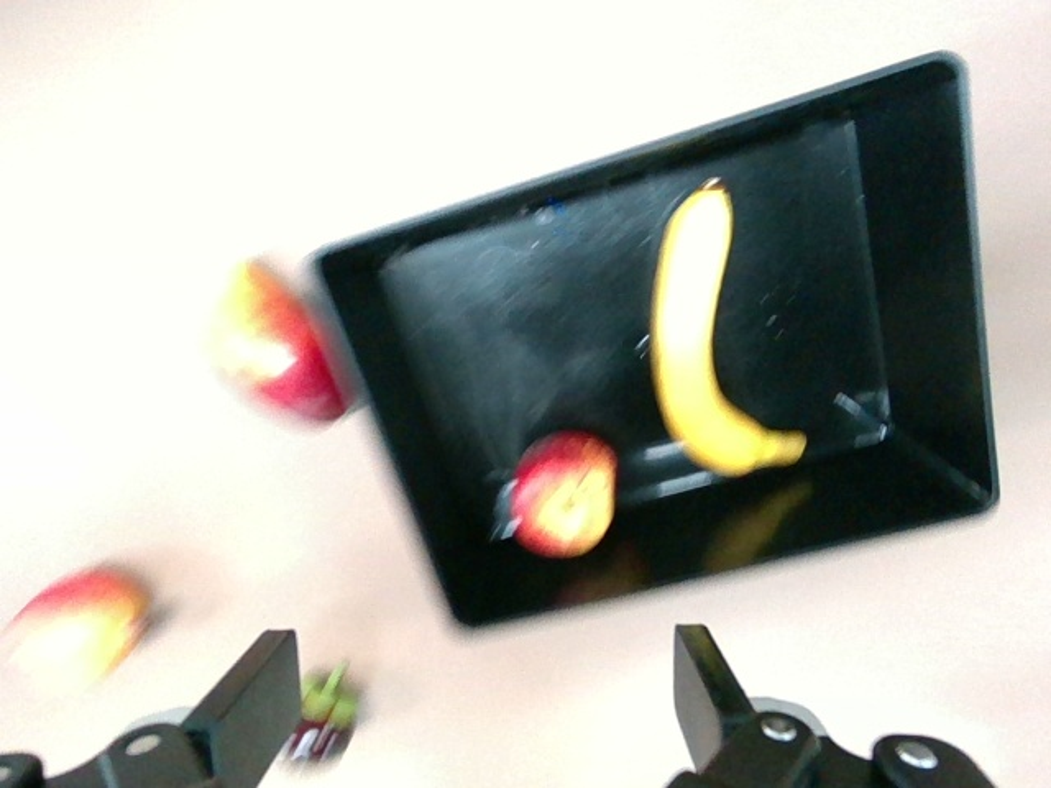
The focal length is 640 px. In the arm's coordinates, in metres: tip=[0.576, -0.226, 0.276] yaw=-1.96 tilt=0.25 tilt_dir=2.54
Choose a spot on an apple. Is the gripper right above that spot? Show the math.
Apple: at (565, 493)
Going straight down, the gripper lands at: (536, 354)
Gap right in the picture ≈ 0.019 m
Gap up in the picture ≈ -0.073 m
Picture right, in the arm's axes = (cos(yaw), sin(yaw)) = (cos(-1.96), sin(-1.96)) = (-0.379, -0.925)
Picture up, in the arm's axes = (-sin(yaw), cos(yaw)) = (0.925, -0.379)
Move = gap right * picture right + gap up * picture up = 0.019 * (-0.379, -0.925) + (-0.073) * (0.925, -0.379) = (-0.075, 0.010) m
Target = tip + move = (0.576, -0.226) + (-0.075, 0.010) = (0.501, -0.216) m
Length of the move = sqrt((-0.075)^2 + 0.010^2) = 0.076 m
Lined up (within 0.02 m)? 0.076 >= 0.02, so no
